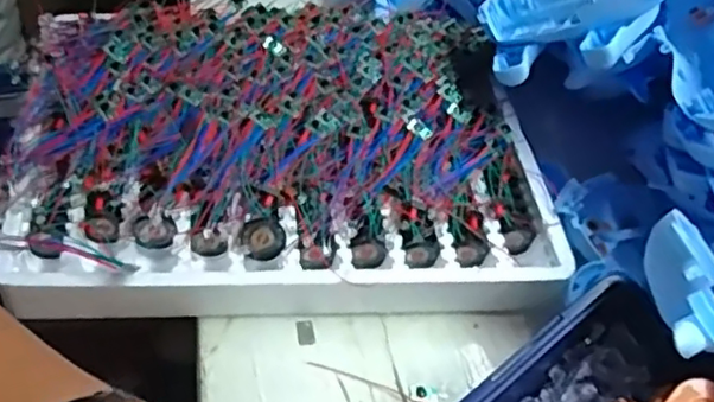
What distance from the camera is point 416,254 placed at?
46.0cm

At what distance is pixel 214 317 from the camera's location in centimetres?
43.2

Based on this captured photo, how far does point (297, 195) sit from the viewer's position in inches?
17.70

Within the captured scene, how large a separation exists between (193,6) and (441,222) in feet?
0.795

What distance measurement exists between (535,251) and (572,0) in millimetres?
166

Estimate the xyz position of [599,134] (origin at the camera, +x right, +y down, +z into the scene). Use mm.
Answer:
(196, -56, 611)

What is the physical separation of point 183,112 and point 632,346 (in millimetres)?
302

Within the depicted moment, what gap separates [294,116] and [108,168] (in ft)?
0.419

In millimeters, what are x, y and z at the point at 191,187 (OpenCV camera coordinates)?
(-105, -8, 434)

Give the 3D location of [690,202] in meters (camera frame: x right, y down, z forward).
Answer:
(0.201, -0.001, 0.465)

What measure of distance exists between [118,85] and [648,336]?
353mm

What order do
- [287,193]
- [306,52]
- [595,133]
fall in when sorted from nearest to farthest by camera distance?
1. [287,193]
2. [306,52]
3. [595,133]

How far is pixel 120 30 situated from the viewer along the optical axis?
19.18 inches

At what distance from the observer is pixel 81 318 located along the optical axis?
416 millimetres

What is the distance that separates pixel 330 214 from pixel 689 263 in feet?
0.644

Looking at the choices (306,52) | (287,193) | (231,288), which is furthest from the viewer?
(306,52)

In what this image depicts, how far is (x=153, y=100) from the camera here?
0.459 m

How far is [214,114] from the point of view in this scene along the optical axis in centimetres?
45.6

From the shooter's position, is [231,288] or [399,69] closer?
[231,288]

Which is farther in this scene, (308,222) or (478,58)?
(478,58)

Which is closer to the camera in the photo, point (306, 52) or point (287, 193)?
point (287, 193)

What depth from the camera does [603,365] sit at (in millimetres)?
408

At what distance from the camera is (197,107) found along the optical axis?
0.463 meters
